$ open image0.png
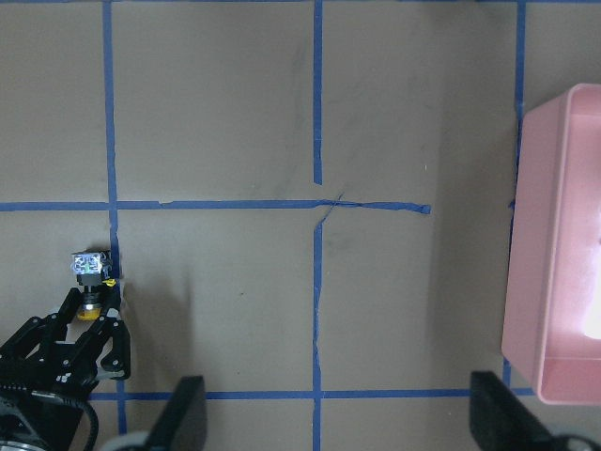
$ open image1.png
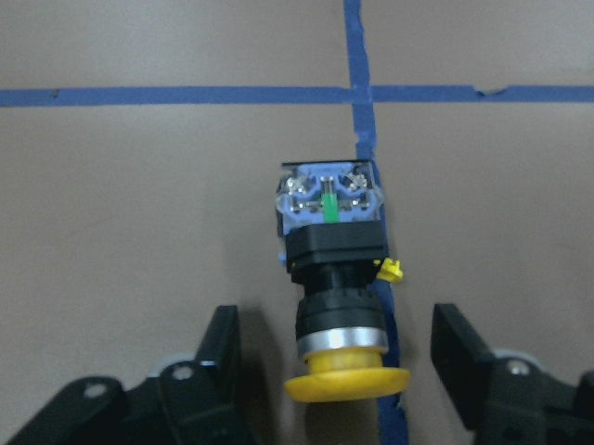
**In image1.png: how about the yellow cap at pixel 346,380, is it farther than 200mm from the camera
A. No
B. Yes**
A

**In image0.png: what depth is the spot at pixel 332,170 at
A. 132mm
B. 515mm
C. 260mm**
B

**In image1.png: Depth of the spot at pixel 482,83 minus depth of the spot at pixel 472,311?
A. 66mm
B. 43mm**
B

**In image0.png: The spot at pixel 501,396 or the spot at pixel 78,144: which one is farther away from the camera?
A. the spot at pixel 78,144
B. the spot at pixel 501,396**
A

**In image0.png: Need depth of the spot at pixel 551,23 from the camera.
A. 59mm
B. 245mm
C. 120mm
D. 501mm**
D

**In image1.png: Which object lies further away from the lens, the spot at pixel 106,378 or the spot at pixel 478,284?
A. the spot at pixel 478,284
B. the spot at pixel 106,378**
A

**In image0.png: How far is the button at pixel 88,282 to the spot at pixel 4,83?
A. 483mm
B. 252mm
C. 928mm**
B

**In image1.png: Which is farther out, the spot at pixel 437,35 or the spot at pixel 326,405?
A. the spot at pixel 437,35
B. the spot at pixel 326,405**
A

